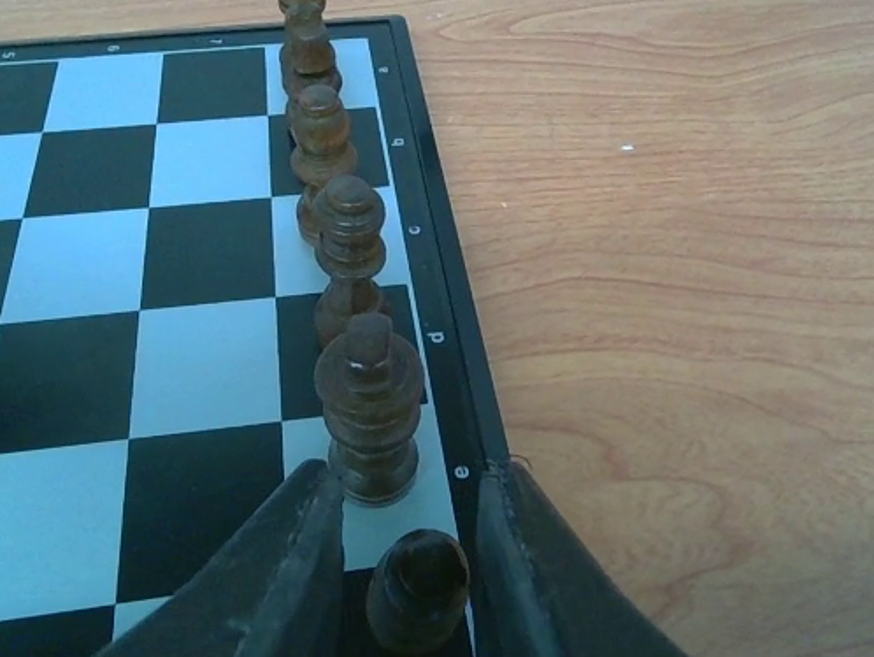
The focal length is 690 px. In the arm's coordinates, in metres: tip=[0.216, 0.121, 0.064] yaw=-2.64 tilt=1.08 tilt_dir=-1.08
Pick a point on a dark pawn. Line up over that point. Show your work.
Dark pawn: at (418, 582)
Spot straight below the gripper: (417, 507)
Error right in the picture ≈ 0.000 m
Error up in the picture ≈ -0.010 m
Picture right, in the arm's axes = (cos(yaw), sin(yaw)) = (cos(-2.64), sin(-2.64)) = (-0.877, -0.481)
Picture up, in the arm's axes = (-sin(yaw), cos(yaw)) = (0.481, -0.877)
Move = error right * picture right + error up * picture up = 0.000 * (-0.877, -0.481) + (-0.010) * (0.481, -0.877) = (-0.005, 0.009) m
Goal = tip + move = (0.216, 0.121) + (-0.005, 0.009) = (0.211, 0.130) m
Distance to move = sqrt((-0.005)^2 + 0.009^2) = 0.010 m
Lined up to begin with (within 0.02 m)? 0.010 < 0.02, so yes
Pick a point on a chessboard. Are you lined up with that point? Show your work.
Chessboard: at (86, 281)
Spot straight below the gripper: (417, 507)
Error right in the picture ≈ -0.079 m
Error up in the picture ≈ 0.064 m
Picture right, in the arm's axes = (cos(yaw), sin(yaw)) = (cos(-2.64), sin(-2.64)) = (-0.877, -0.481)
Picture up, in the arm's axes = (-sin(yaw), cos(yaw)) = (0.481, -0.877)
Move = error right * picture right + error up * picture up = -0.079 * (-0.877, -0.481) + 0.064 * (0.481, -0.877) = (0.100, -0.018) m
Goal = tip + move = (0.216, 0.121) + (0.100, -0.018) = (0.316, 0.103) m
Distance to move = sqrt(0.100^2 + (-0.018)^2) = 0.102 m
Lined up (within 0.02 m)? 0.102 >= 0.02, so no
